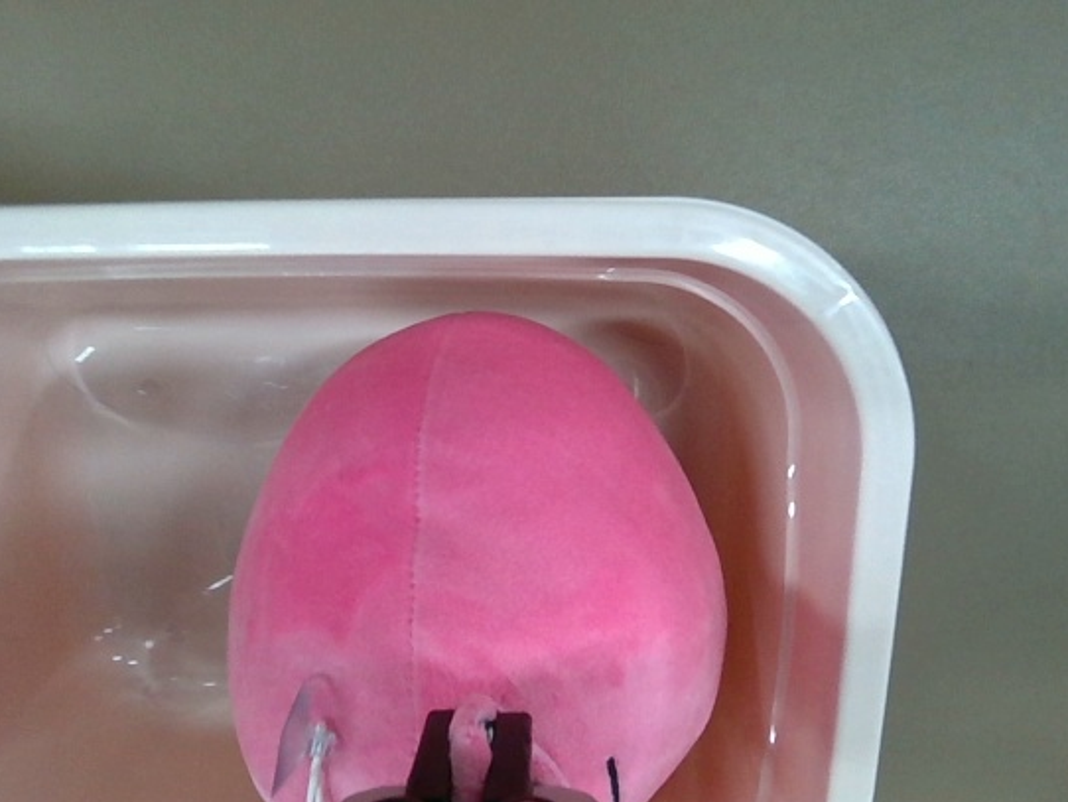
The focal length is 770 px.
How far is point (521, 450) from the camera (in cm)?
18.1
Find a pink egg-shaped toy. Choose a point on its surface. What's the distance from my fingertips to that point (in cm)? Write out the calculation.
Where the fingertips would meet: pixel (478, 753), depth ≈ 16.4 cm
Pink egg-shaped toy: pixel (477, 527), depth ≈ 17.4 cm
Ahead = object depth - fingertip depth = 17.4 - 16.4 = 1.0 cm
Right of the fingertips ≈ -0.1 cm
Down from the fingertips ≈ -4.8 cm
Distance = sqrt(ahead^2 + right^2 + down^2) = sqrt(1.0^2 + (-0.1)^2 + (-4.8)^2) = 4.9 cm
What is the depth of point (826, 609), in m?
0.192
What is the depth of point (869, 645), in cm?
18.2
